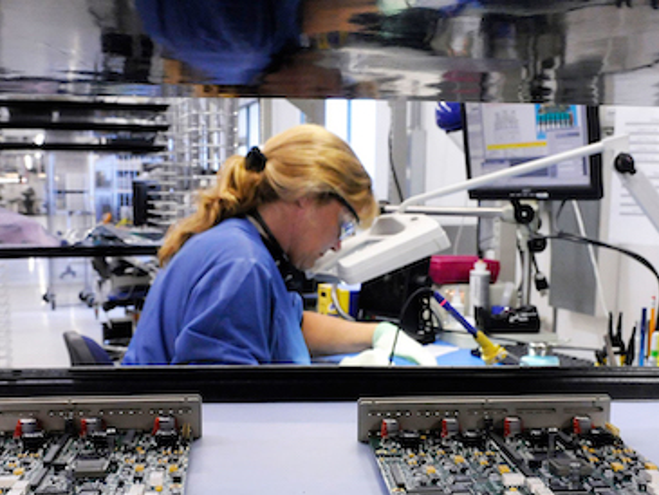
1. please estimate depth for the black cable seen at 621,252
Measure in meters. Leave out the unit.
2.51
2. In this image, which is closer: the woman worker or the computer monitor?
woman worker
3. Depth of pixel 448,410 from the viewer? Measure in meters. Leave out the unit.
1.67
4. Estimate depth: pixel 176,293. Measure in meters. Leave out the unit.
2.62
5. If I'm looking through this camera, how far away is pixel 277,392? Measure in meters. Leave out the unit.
1.87
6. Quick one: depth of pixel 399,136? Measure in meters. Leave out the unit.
4.26
